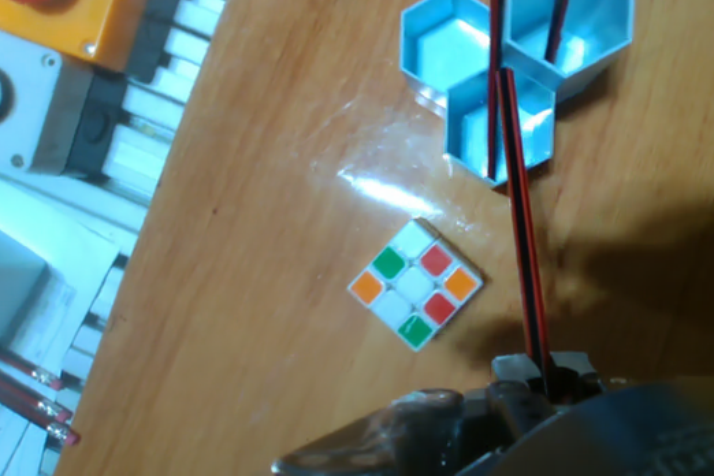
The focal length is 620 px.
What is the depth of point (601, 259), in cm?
39.7
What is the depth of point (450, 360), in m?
0.407
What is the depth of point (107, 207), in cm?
41.7
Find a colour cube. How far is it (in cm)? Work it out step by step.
Position in the image: (416, 285)
Edge pixels: (382, 321), (452, 246)
Size in pixels = √((452 - 382)² + (321 - 246)²) = 103 px
Real size ≈ 5.8 cm
Distance = focal length × real size / size in pixels = 620 × 5.8 / 103 = 34.9 cm
